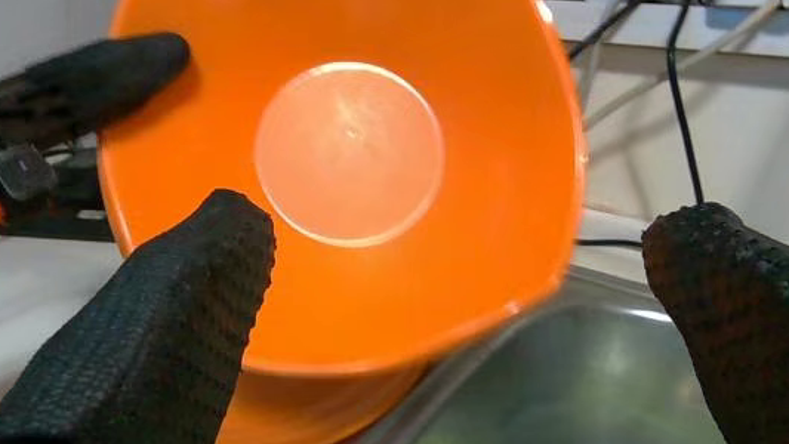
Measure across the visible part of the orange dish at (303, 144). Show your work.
Actual size ≈ 17.6 cm
Endpoints: (102, 170), (576, 110)
Size in the image = √((576 - 102)² + (170 - 110)²) = 478 px
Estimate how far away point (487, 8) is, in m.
0.239
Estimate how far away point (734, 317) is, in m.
0.079
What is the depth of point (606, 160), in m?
0.560
